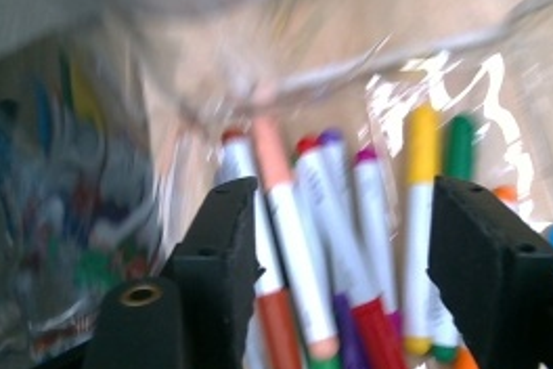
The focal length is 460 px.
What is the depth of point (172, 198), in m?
0.261
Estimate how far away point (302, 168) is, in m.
0.251
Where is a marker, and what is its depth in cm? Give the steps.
Position in the image: (317, 321)
Opposite edges: (257, 117), (327, 359)
Size in pixels = √((327 - 257)² + (359 - 117)²) = 252 px
Actual size ≈ 13.9 cm
Depth = focal length × actual size / size in pixels = 460 × 13.9 / 252 = 25.4 cm
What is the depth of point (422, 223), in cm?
24.4
